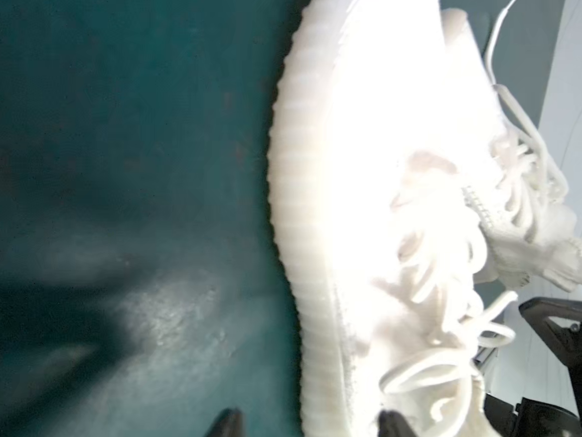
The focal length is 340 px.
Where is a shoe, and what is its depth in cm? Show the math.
Pixel: (515, 187)
Endpoints: (462, 11), (537, 275)
Size in pixels = sqrt((537 - 462)**2 + (275 - 11)**2) = 274 px
Physical size ~ 18.4 cm
Depth = focal length * physical size / size in pixels = 340 * 18.4 / 274 = 22.8 cm
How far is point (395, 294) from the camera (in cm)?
13.9
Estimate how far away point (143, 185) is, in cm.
9.6
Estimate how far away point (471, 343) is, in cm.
14.6
